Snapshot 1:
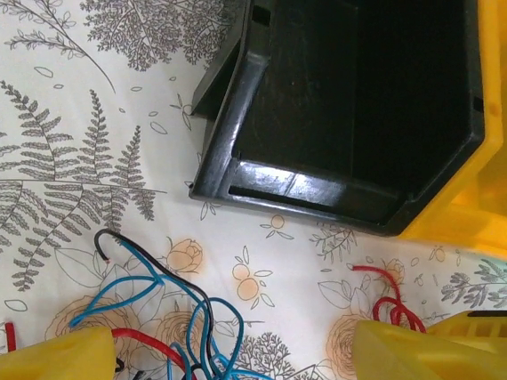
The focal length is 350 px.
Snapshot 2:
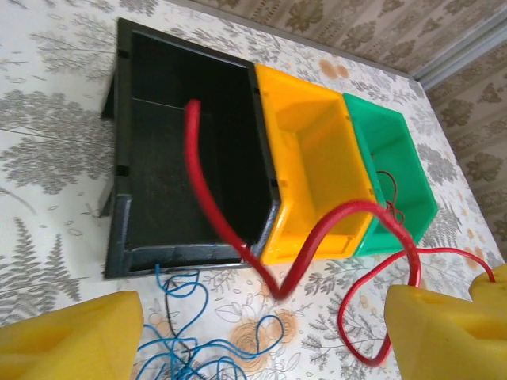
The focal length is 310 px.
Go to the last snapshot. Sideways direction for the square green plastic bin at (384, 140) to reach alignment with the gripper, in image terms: left.
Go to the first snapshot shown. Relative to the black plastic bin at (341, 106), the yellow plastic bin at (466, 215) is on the right in the image.
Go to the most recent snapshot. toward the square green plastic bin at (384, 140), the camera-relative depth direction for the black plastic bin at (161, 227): farther
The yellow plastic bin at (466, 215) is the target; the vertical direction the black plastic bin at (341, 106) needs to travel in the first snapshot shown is down.
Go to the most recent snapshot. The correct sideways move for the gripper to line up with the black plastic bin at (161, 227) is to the left.
